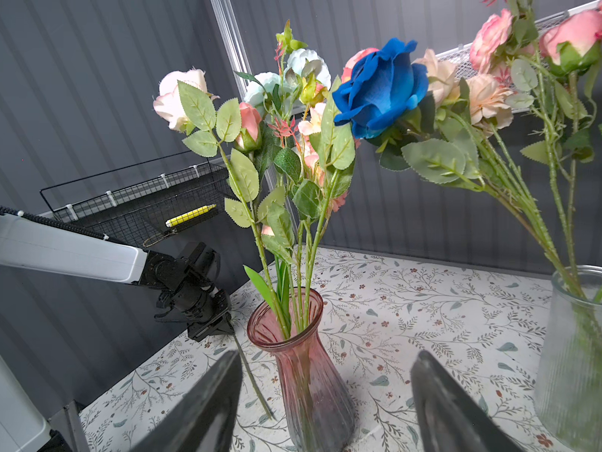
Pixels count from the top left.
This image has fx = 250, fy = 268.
If a cloth is pulled across the picture starting from the right edge, which gets covered first: the pink rose near (492, 35) or the deep blue rose near (386, 87)?
=> the pink rose
If you're looking at the pink vase near (316, 397) in the image and want to look at the pink rose near (492, 35) next, which way do you shift your gaze, right or left?
=> right
To stretch a string straight from the camera to one object, which needs the longer string, the pink rose near (492, 35) or the deep blue rose near (386, 87)?
=> the pink rose
Does the pink vase near (316, 397) fail to be farther from the lens than the deep blue rose near (386, 87)?
=> no
